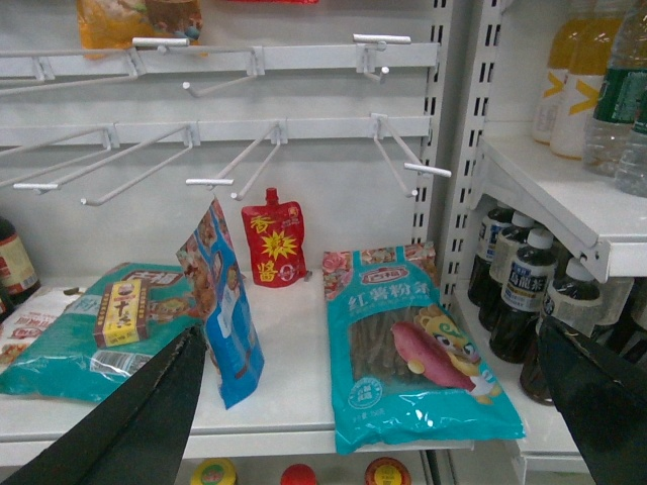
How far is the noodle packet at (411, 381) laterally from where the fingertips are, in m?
Right by 0.086m
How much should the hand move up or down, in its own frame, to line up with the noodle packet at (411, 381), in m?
Down by 0.293m
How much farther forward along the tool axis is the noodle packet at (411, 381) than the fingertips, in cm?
25.0cm
